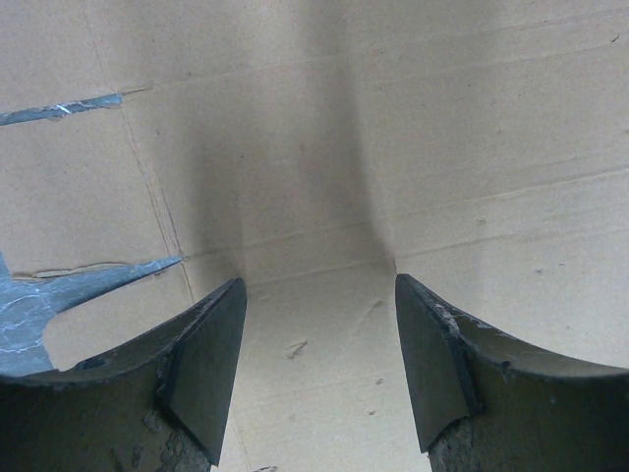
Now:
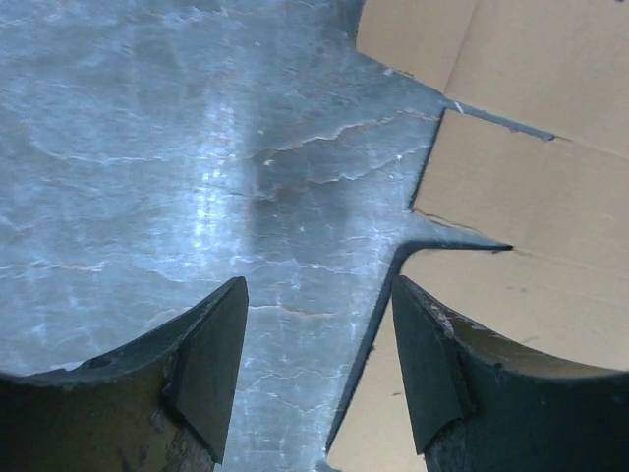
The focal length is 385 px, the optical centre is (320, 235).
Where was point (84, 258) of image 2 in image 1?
out of view
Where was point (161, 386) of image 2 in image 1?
on the gripper
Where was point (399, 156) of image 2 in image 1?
out of view
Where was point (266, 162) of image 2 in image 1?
out of view
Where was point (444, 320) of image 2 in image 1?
on the gripper
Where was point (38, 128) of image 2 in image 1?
out of view
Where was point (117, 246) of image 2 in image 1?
out of view
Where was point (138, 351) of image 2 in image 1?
on the gripper
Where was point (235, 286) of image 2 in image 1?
on the gripper
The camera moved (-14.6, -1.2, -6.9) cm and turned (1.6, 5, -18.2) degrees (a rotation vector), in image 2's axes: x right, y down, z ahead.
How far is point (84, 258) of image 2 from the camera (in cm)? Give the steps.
Same point in image 1: out of view, so can't triangulate
Estimated depth ≈ 19.0 cm
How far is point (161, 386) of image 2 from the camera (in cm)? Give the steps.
Same point in image 1: it moves with the camera, so can't triangulate
Estimated depth ≈ 7.0 cm
